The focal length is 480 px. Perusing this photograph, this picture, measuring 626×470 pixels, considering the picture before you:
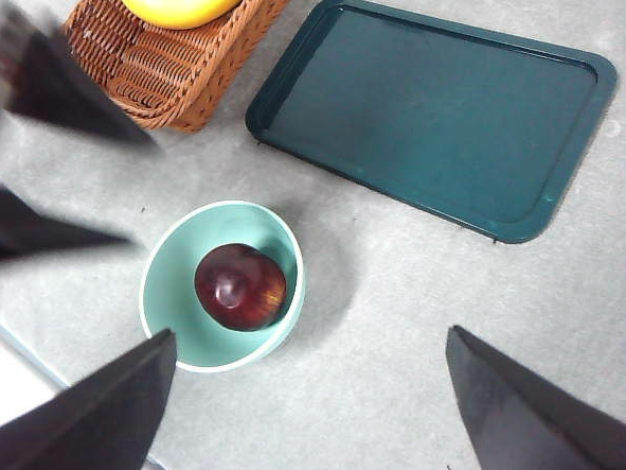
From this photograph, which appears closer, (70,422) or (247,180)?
(70,422)

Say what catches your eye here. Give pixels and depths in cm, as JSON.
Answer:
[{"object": "dark green tray", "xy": [434, 112], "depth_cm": 38.3}]

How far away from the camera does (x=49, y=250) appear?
0.685 ft

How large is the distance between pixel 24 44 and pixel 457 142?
286 mm

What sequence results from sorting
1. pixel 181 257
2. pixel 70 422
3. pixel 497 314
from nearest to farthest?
pixel 70 422, pixel 497 314, pixel 181 257

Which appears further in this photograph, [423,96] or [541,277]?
[423,96]

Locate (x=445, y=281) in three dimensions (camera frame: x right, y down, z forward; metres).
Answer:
(0.093, 0.033, 0.336)

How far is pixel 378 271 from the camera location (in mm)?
353

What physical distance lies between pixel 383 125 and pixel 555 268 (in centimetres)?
16.9

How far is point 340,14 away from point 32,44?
0.983ft

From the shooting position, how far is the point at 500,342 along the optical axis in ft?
1.025

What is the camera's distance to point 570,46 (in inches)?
14.77

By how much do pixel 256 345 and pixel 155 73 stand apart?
11.88 inches

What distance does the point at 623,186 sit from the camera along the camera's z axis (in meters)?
0.326

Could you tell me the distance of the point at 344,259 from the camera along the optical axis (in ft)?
1.193

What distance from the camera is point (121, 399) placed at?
3.67 inches

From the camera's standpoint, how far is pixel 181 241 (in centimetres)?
36.3

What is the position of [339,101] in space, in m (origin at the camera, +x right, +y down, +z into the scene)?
(0.023, -0.116, 0.414)
